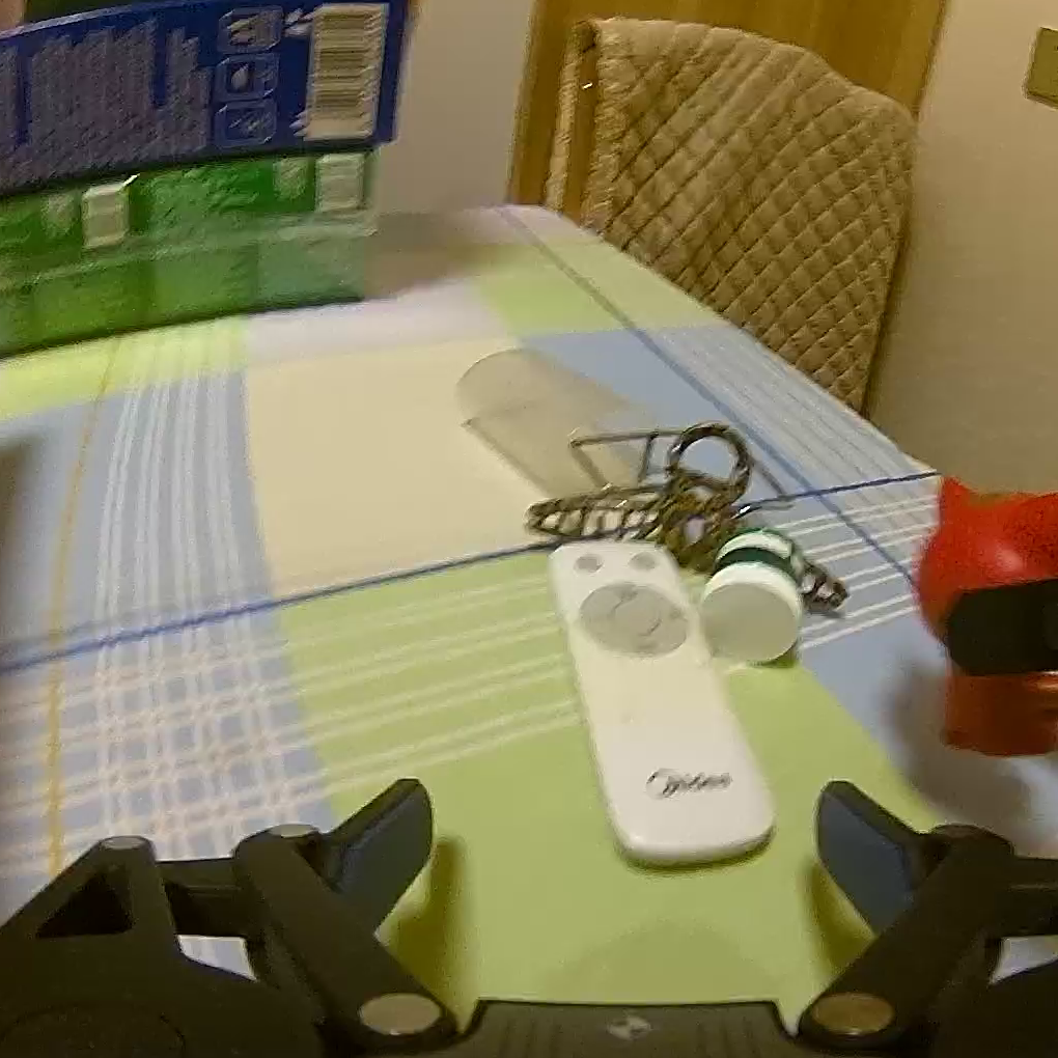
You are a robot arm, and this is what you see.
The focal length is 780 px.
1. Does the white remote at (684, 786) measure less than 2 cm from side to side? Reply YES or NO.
NO
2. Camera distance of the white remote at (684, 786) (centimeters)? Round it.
18
